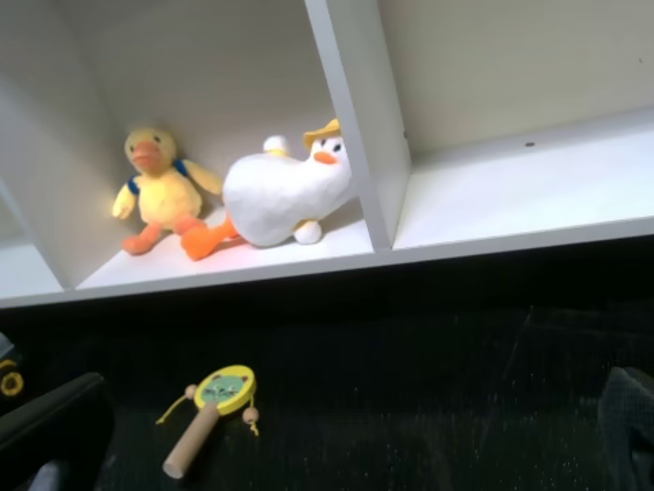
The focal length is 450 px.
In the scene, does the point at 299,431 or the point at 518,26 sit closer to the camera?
the point at 299,431

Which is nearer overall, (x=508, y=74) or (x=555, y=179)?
(x=555, y=179)

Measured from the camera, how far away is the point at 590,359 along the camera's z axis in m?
0.29

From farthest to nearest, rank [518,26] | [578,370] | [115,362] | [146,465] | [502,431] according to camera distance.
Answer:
[115,362] > [518,26] > [146,465] > [578,370] > [502,431]

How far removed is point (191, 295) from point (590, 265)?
422 millimetres

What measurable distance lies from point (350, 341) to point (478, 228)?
143 millimetres

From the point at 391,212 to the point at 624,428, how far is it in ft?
0.83

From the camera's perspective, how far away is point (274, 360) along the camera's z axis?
15.16 inches

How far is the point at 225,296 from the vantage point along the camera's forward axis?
0.51 metres

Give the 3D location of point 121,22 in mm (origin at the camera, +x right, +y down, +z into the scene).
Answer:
(-210, -229, 455)

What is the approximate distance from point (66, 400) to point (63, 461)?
12 mm

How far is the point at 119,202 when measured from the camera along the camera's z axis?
483 mm

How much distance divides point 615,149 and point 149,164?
430 mm

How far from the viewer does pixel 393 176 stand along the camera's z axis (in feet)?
1.18

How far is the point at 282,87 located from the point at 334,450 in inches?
13.43

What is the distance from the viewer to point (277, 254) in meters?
0.36

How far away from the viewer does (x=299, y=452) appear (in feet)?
0.96

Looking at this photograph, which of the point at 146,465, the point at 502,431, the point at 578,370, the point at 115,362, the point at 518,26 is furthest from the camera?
the point at 115,362

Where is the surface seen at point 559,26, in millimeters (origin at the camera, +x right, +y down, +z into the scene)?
(206, -194, 395)

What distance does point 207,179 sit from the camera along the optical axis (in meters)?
0.50

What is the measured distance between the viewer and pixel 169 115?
1.625 feet

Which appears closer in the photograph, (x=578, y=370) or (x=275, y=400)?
(x=578, y=370)

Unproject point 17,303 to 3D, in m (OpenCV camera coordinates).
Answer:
(-0.316, 0.059, 0.450)
